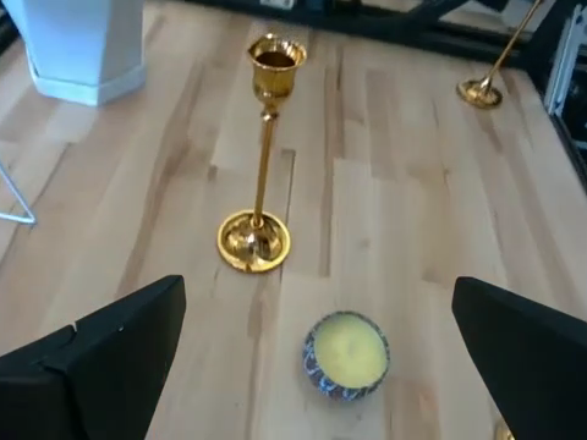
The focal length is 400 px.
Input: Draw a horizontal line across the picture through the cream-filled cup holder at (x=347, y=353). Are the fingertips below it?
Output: No
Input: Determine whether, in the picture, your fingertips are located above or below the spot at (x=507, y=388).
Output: Above
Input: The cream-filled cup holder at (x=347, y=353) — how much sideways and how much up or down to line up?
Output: Right: 35 mm, then down: 133 mm
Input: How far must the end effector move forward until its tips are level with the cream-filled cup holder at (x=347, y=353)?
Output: Roughly 143 mm
